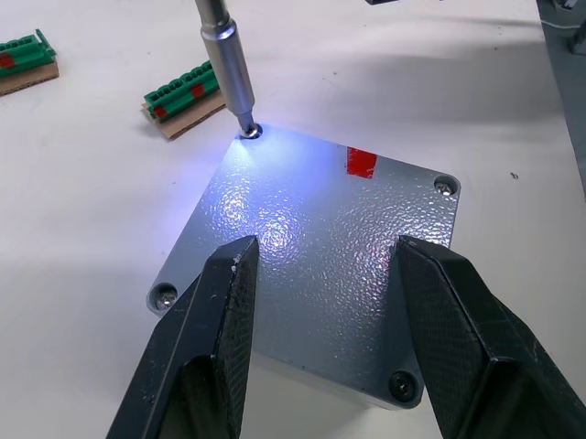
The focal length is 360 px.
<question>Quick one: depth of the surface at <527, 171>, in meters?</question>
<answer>About 0.183 meters.</answer>
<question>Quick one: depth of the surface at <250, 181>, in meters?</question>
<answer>About 0.115 meters.</answer>
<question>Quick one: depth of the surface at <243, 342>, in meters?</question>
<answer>About 0.077 meters.</answer>
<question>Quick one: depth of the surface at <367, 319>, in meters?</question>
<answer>About 0.092 meters.</answer>
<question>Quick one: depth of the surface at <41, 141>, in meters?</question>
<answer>About 0.194 meters.</answer>
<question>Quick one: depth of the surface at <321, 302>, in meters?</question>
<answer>About 0.095 meters.</answer>
